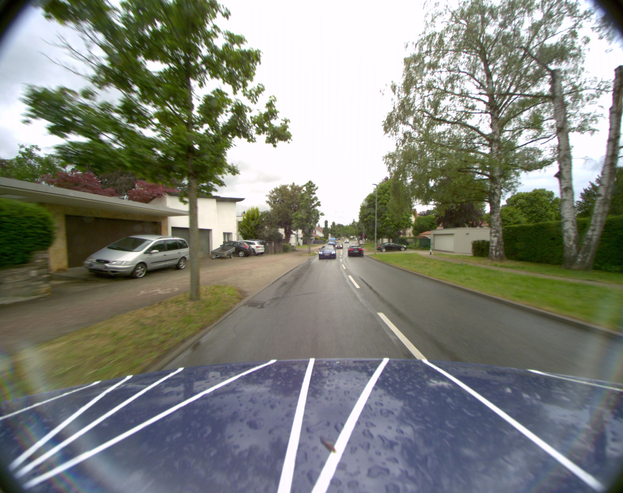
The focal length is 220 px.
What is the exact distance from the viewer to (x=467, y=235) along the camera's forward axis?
26650 millimetres

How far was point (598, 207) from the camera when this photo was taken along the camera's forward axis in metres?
9.07

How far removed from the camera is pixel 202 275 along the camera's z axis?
10.7 meters

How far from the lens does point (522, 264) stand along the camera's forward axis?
14.1 metres

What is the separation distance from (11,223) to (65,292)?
2.93m

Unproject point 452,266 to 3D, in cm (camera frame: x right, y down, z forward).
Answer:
(800, 100, 1249)

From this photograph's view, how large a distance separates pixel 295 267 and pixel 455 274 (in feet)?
31.7

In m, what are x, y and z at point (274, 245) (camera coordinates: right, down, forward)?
(-5.13, -0.44, 29.30)

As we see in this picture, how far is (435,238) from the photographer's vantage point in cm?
3343

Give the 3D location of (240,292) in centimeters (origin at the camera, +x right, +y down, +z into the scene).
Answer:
(-254, 152, 765)

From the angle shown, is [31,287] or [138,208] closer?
[31,287]

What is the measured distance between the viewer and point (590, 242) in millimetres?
9347

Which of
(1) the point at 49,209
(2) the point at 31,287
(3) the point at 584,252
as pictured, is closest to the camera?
(2) the point at 31,287

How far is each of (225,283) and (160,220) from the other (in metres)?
8.17

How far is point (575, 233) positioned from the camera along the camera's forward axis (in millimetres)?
9949

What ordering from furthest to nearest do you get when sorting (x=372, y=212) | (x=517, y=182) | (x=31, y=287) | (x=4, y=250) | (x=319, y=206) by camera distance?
(x=372, y=212) → (x=319, y=206) → (x=517, y=182) → (x=31, y=287) → (x=4, y=250)

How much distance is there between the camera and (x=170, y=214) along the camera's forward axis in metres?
12.5

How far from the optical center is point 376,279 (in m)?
10.4

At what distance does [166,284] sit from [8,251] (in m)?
3.86

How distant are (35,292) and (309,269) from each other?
37.7ft

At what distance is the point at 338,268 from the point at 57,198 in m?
13.0

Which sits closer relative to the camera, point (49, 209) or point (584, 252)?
point (49, 209)

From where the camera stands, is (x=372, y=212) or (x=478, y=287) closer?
(x=478, y=287)
